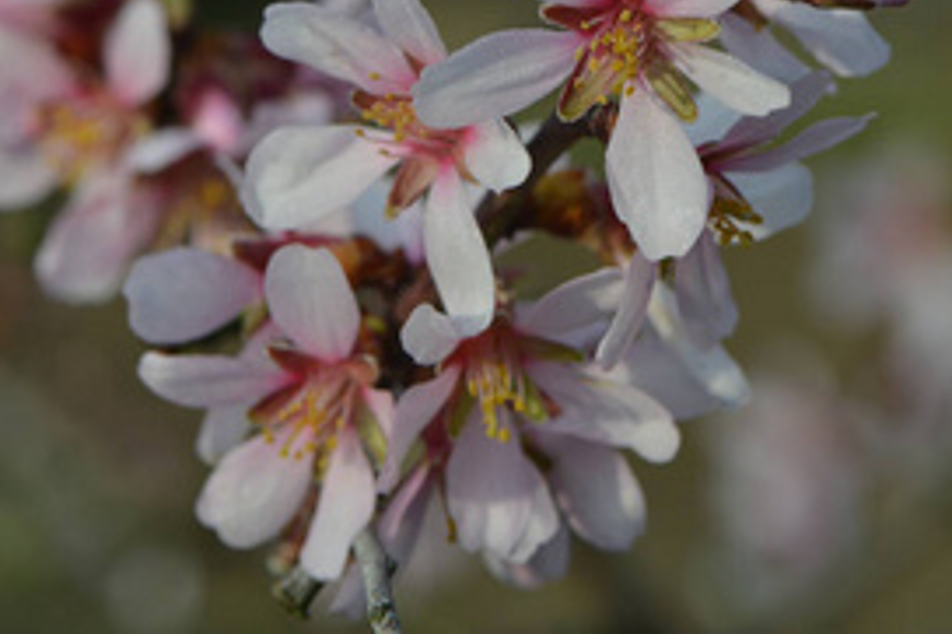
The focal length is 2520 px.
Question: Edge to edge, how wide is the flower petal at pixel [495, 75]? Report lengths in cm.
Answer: Approx. 0.9 cm

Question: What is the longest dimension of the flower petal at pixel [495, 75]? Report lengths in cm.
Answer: Approx. 1.9 cm

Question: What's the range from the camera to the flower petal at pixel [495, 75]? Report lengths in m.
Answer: Approx. 0.276 m

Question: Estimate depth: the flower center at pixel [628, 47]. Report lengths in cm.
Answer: Approx. 28.0 cm

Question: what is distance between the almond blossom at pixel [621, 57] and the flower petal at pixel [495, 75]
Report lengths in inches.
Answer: Approx. 0.6 in

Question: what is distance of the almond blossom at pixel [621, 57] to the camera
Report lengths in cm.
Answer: Approx. 28.0 cm

